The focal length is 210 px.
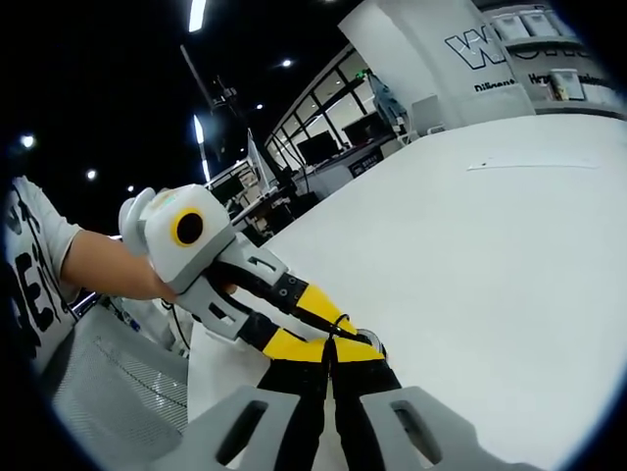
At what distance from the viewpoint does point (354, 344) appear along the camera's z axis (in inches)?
3.74

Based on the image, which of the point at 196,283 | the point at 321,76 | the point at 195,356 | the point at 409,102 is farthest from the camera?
the point at 321,76

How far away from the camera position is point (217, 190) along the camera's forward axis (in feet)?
10.227

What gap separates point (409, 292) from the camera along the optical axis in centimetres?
16.8

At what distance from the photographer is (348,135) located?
299.8cm

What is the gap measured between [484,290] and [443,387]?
3.11 inches

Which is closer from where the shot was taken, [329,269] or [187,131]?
[329,269]

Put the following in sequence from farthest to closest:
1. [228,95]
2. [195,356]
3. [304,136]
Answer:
[304,136], [228,95], [195,356]

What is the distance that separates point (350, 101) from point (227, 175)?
10.078ft

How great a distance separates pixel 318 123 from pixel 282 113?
0.948m

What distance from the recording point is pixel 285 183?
785mm

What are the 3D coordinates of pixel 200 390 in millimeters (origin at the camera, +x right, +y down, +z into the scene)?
(-150, 181, 173)

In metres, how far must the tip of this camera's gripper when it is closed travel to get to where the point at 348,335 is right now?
0.017

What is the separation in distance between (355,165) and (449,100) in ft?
4.185

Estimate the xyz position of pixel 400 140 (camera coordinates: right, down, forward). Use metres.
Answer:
(0.875, -1.146, 2.046)

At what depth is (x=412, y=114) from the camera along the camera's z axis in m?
1.877

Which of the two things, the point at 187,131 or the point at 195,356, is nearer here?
the point at 195,356

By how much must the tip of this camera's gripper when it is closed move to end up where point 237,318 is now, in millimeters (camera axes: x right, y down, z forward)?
(-64, -8, 5)

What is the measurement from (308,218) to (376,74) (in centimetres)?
240.5

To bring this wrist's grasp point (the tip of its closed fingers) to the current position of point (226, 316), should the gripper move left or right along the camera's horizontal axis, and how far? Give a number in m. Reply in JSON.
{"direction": "left", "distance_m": 0.073}

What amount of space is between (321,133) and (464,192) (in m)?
2.644

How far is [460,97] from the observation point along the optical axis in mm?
1341

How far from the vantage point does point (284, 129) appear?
4.630m

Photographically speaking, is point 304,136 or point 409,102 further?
point 304,136

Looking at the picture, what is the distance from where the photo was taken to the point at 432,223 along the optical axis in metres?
0.236

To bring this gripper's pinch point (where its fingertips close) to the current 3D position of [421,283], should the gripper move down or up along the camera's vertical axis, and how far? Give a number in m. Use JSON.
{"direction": "up", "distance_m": 0.025}

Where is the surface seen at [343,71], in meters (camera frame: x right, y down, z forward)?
(0.363, -3.033, 2.765)
